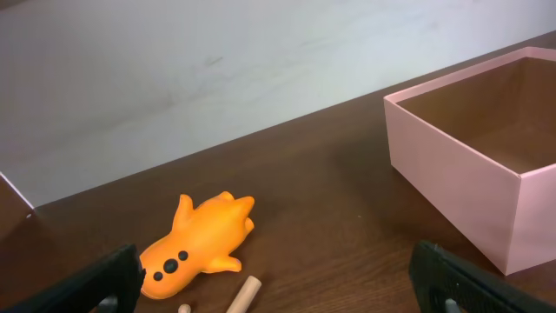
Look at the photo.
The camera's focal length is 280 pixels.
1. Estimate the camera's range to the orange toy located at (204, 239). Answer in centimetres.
30.3
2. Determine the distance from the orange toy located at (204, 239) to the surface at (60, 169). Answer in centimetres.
52.0
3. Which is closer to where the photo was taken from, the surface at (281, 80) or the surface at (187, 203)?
surface at (187, 203)
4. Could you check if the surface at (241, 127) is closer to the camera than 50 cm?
No
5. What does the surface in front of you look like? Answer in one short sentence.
It is a flat, dark brown surface that looks like wood.
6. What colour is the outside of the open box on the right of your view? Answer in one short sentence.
The outside of the box is pale pink.
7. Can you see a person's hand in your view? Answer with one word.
No
